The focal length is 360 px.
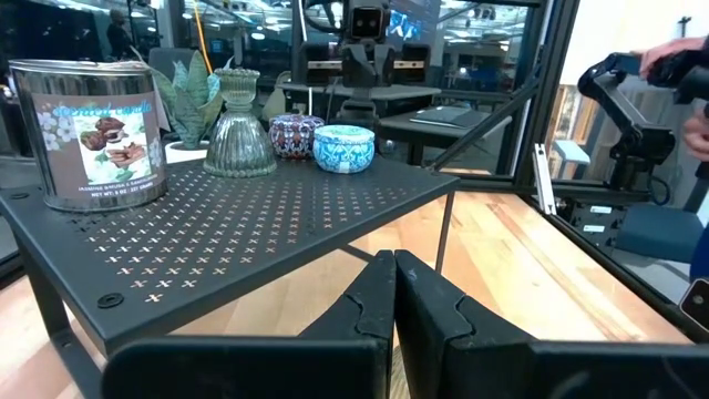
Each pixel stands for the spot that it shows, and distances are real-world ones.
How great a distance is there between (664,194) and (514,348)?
0.96 m

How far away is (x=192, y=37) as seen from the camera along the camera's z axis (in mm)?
2992

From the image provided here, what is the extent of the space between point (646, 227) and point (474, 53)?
234.8 centimetres

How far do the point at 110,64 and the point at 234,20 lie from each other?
314.5 centimetres

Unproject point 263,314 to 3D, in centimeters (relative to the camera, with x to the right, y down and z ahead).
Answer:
(-9.4, 11.0, 35.6)

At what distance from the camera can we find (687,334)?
381mm

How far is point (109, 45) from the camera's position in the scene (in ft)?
8.79

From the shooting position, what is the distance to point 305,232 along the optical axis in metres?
0.23

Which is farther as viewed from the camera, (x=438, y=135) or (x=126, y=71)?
(x=438, y=135)

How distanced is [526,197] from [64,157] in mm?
758

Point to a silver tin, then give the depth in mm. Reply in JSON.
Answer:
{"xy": [85, 133], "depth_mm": 218}

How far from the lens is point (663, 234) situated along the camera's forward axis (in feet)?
4.35

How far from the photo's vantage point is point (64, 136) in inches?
8.48

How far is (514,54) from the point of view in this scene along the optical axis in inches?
127.09

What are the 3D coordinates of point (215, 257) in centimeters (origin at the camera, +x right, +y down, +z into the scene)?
(-7.7, 3.0, 19.5)

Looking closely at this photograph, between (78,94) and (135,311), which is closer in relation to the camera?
(135,311)

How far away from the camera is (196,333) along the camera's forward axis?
32.5 centimetres

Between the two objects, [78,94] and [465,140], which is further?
[465,140]

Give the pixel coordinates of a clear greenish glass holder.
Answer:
[240, 124]
